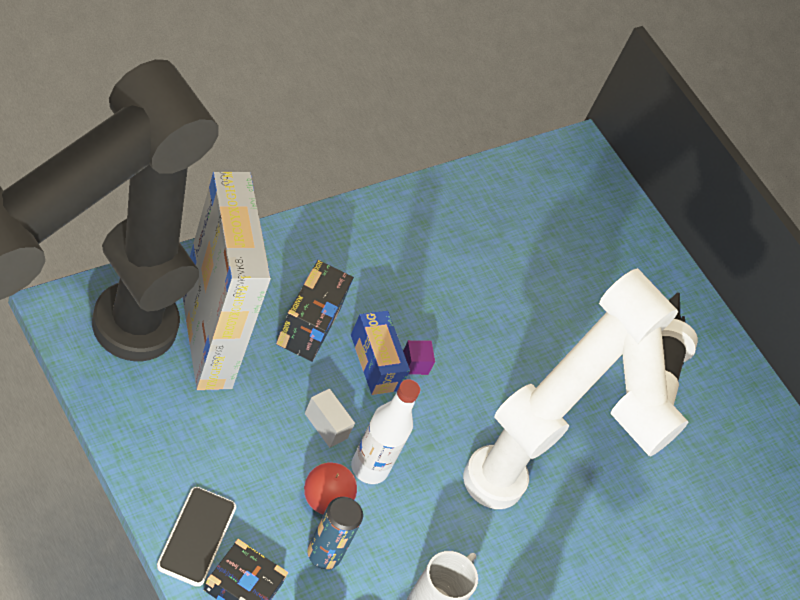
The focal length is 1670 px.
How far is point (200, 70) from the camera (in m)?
3.762
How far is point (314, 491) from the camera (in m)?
2.440
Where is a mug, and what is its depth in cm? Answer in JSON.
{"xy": [447, 578], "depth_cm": 243.3}
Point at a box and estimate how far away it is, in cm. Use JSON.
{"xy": [225, 280], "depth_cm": 235.1}
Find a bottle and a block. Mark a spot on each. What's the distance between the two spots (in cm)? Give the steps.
Bottle: pixel (386, 435), depth: about 242.6 cm
Block: pixel (419, 356), depth: about 264.7 cm
Offset in the image plane: about 11.9 cm
Depth offset = 264.7 - 242.6 = 22.1 cm
Distance = sqrt(offset in the image plane^2 + depth offset^2) = sqrt(11.9^2 + 22.1^2) = 25.1 cm
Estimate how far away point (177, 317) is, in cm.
257.4
